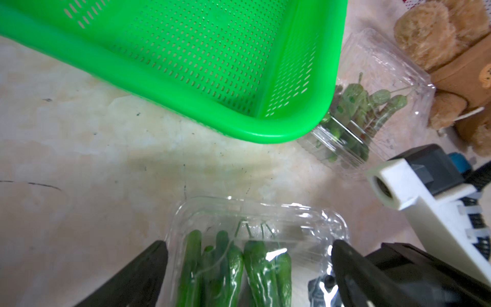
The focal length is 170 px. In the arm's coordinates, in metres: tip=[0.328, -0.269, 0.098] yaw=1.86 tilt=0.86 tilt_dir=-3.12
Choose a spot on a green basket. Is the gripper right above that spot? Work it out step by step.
Green basket: pixel (236, 63)
Spot straight below the gripper: (221, 235)
Error right in the picture ≈ 0.008 m
Error up in the picture ≈ 0.198 m
Picture right, in the arm's axes = (cos(yaw), sin(yaw)) = (cos(1.86), sin(1.86)) = (-0.285, 0.958)
Picture up, in the arm's axes = (-sin(yaw), cos(yaw)) = (-0.958, -0.285)
Move = error right · picture right + error up · picture up = 0.008 · (-0.285, 0.958) + 0.198 · (-0.958, -0.285) = (-0.192, -0.049) m
New position = tip + move = (0.328, -0.269) + (-0.192, -0.049) = (0.136, -0.318) m
Length of the move = √((-0.192)² + (-0.049)²) = 0.198 m
Lined up (within 0.02 m)? 0.198 ≥ 0.02, so no
